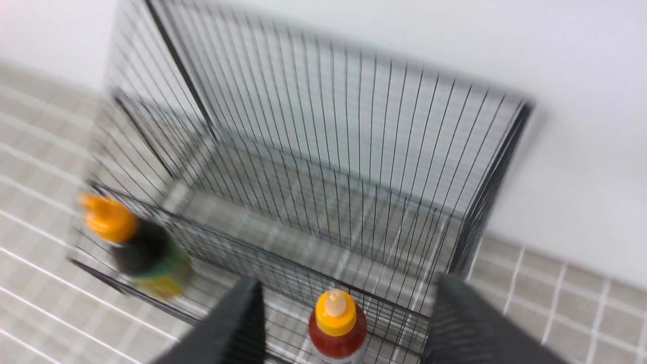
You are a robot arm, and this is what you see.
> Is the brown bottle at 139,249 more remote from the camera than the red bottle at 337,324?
yep
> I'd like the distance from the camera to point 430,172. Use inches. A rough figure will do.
around 21 inches
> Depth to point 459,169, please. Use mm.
around 499 millimetres
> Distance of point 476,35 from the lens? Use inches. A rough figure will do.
around 14 inches
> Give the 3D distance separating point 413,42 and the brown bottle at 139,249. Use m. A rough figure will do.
around 0.32 metres
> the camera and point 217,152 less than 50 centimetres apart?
nope
